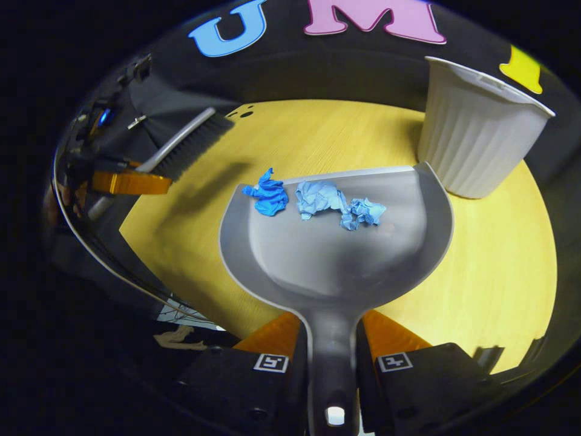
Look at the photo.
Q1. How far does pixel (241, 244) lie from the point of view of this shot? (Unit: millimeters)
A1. about 180 millimetres

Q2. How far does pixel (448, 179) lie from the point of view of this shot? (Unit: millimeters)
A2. about 164 millimetres

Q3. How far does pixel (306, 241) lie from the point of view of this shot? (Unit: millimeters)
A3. about 177 millimetres

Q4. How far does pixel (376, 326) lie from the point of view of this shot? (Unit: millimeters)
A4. about 92 millimetres

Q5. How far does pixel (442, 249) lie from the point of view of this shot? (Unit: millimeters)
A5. about 107 millimetres

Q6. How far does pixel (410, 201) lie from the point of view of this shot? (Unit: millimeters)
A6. about 157 millimetres

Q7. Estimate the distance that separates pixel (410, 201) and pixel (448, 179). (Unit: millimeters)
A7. about 75 millimetres

